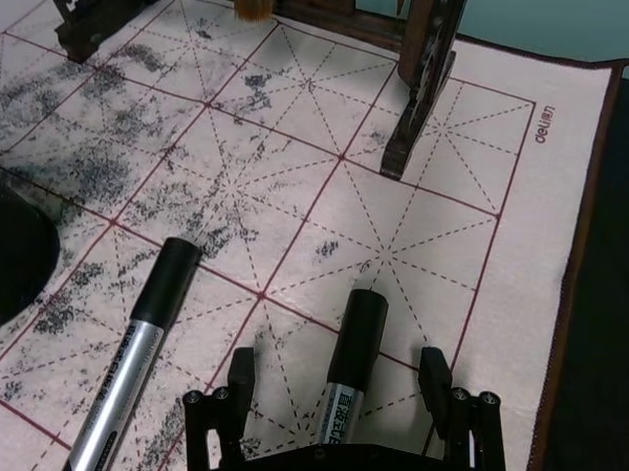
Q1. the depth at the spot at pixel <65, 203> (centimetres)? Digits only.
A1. 24.5

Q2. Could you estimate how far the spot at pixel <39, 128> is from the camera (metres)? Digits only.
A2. 0.275

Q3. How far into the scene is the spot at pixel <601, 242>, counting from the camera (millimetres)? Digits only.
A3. 220

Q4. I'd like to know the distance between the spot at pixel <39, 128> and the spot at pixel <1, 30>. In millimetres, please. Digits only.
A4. 123

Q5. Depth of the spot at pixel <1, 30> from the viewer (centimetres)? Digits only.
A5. 32.7

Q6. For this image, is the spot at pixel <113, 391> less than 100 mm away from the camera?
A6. no

